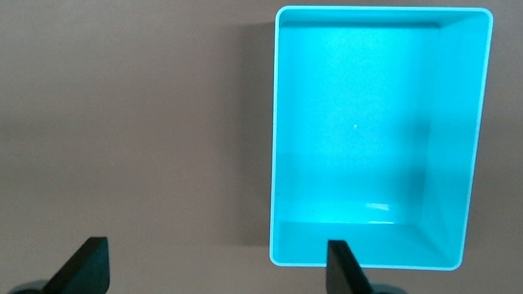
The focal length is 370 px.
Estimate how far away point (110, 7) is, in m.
0.478
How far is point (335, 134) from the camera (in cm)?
50.0
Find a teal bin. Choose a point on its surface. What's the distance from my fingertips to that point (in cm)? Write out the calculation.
Where the fingertips would meet: pixel (221, 246), depth: about 16.4 cm
Teal bin: pixel (474, 139), depth: about 39.3 cm
Ahead = object depth - fingertip depth = 39.3 - 16.4 = 22.9 cm
Right of the fingertips: about 25.4 cm
Down from the fingertips: about -2.9 cm
Total distance = sqrt(ahead^2 + right^2 + down^2) = sqrt(22.9^2 + 25.4^2 + (-2.9)^2) = 34.3 cm
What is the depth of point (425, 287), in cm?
53.7
